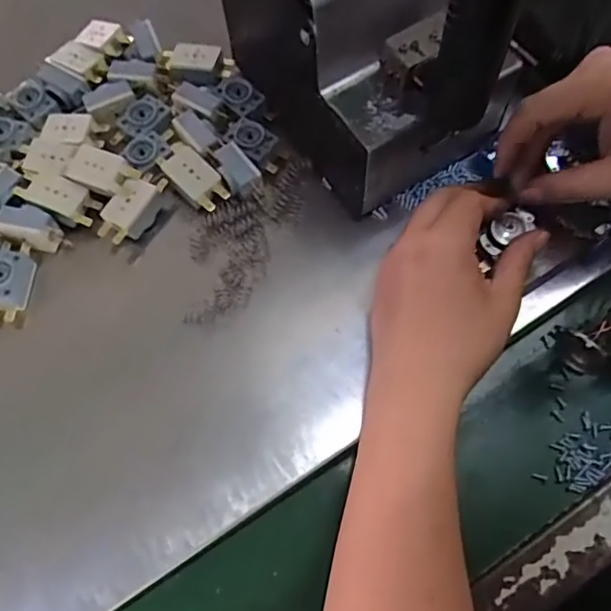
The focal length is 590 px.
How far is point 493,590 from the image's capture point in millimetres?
351

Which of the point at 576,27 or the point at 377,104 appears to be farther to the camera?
the point at 576,27

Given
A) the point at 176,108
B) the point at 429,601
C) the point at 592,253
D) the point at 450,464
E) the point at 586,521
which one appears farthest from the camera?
the point at 176,108

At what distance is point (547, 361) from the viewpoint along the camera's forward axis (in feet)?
1.328

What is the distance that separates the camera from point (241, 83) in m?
0.456

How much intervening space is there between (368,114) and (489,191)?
0.089 meters

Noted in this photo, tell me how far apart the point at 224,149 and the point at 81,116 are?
4.60 inches

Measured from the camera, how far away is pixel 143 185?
421 mm

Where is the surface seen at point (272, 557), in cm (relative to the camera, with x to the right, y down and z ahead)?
(-2.0, 15.4, 36.1)

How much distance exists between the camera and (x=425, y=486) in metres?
0.309

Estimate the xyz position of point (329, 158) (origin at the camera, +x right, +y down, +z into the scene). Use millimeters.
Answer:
(17, -103, 413)

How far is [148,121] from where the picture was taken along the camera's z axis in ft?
1.472

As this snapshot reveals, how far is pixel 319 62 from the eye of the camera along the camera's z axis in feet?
1.169

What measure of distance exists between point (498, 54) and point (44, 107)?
339mm

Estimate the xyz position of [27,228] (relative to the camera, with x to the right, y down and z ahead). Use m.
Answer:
(-0.191, -0.053, 0.408)

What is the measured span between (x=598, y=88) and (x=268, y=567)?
13.17 inches

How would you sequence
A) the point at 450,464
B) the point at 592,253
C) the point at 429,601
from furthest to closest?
1. the point at 592,253
2. the point at 450,464
3. the point at 429,601

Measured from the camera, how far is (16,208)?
0.414m

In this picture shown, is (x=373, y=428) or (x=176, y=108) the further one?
(x=176, y=108)

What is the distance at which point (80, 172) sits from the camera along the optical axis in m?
0.424

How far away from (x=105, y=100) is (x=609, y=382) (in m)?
0.416

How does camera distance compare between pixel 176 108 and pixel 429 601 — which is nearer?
pixel 429 601

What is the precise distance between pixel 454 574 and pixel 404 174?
0.251 meters
